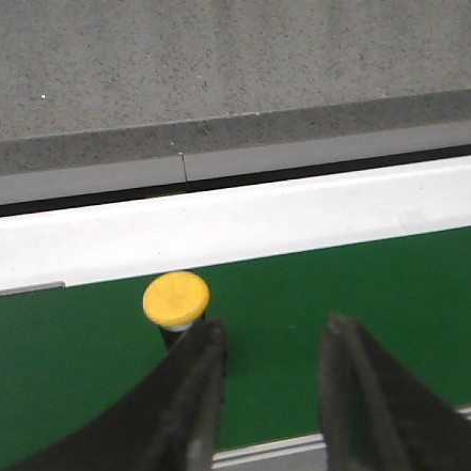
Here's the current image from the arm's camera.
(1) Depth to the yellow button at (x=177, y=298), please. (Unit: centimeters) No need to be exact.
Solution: 30
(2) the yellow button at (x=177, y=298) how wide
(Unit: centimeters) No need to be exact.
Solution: 4
